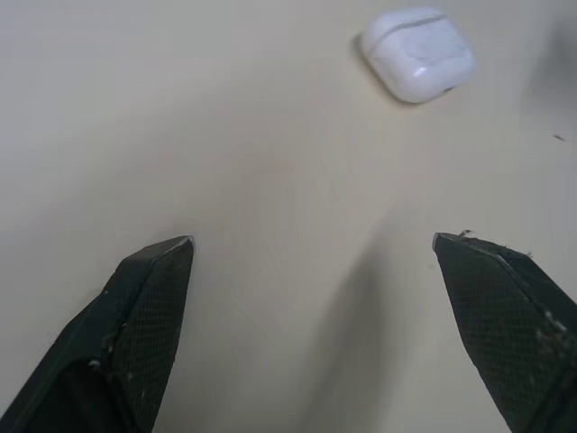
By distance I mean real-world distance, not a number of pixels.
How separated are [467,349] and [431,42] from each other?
138mm

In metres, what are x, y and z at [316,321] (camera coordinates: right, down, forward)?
(0.009, 0.034, 0.116)

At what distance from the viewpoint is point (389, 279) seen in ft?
0.425

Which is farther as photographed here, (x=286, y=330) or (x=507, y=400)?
(x=286, y=330)

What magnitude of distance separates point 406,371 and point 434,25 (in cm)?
15.4

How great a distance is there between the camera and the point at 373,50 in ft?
0.527

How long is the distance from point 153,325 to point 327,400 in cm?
6.3

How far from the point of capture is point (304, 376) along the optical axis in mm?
107

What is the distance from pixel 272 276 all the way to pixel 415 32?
129mm

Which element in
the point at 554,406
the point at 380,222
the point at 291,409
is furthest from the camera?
the point at 380,222

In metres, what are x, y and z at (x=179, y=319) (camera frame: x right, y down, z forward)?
(-0.026, 0.025, 0.086)

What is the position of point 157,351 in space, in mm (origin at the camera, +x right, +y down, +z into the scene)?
(-26, 27, 71)

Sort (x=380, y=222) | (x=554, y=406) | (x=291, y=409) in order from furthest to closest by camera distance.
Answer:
(x=380, y=222)
(x=291, y=409)
(x=554, y=406)

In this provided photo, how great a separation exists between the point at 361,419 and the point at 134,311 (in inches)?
3.12

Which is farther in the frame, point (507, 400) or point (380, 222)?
point (380, 222)

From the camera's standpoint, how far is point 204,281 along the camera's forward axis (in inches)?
4.26

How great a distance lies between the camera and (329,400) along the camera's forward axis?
0.107 meters

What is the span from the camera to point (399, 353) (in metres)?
0.118

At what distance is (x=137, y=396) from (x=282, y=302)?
0.188 ft

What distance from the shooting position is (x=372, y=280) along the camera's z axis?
0.128m

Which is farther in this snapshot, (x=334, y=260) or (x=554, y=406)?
(x=334, y=260)

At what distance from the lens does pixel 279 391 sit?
0.103 meters

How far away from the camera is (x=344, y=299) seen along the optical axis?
4.79 inches
